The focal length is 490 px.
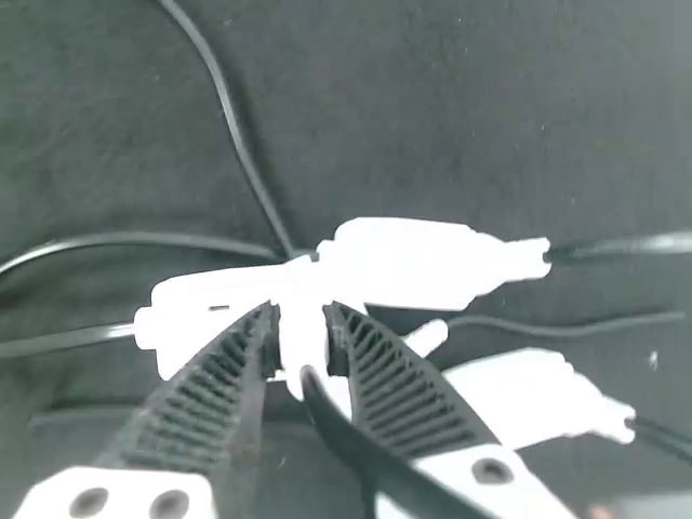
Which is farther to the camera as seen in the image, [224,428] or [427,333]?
[427,333]

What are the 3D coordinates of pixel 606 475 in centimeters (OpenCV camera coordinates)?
(11.7, 9.7, 21.6)

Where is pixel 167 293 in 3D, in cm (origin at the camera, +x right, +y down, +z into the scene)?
(-5.0, 1.2, 14.2)

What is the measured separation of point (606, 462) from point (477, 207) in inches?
4.98

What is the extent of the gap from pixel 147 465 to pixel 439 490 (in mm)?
46

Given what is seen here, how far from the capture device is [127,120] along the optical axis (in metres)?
0.165

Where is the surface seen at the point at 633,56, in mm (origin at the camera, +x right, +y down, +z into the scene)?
(141, -95, 237)

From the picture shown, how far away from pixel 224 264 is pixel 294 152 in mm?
49

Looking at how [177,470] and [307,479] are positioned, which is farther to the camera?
[307,479]

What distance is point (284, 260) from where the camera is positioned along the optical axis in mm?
178

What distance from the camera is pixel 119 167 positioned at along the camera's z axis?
163mm

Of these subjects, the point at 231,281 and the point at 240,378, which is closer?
the point at 240,378

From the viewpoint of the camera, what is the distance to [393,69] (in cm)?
19.7

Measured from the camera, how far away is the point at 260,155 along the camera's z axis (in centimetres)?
17.8

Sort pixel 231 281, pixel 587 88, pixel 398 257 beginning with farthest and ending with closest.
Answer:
pixel 587 88 > pixel 398 257 > pixel 231 281

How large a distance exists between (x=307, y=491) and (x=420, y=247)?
95mm

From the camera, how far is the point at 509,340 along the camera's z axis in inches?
8.05

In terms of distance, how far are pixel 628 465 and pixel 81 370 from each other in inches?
8.97

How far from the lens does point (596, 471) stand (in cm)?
21.4

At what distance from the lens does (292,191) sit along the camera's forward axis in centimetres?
18.1

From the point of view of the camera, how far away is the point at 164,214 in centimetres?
16.6

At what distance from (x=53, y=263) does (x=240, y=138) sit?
73 mm

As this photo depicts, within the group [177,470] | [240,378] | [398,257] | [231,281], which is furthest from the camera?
[398,257]
